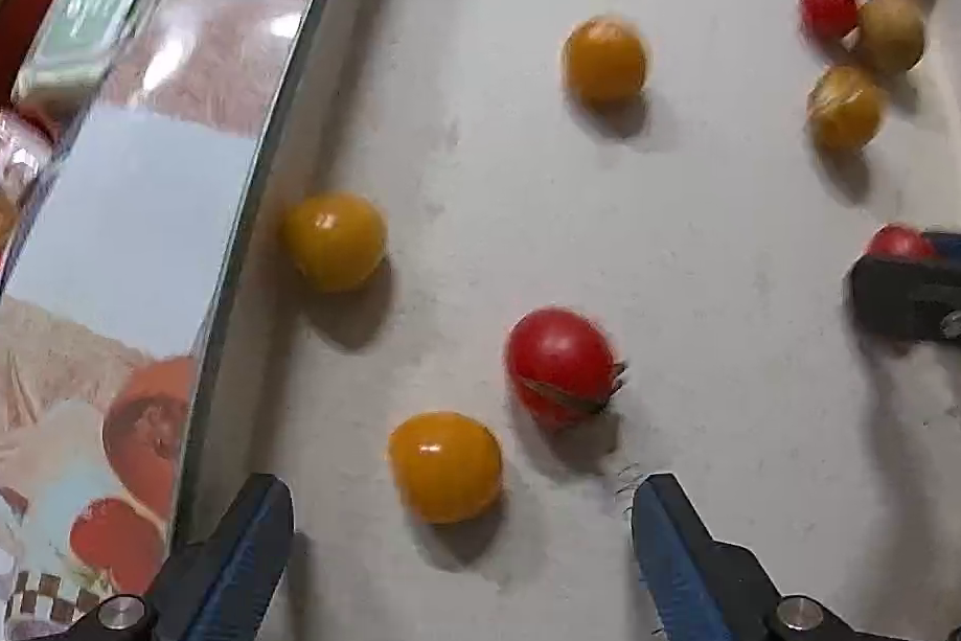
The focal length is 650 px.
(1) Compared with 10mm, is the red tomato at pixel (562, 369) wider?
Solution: Yep.
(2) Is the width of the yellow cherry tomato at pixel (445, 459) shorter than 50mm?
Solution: Yep.
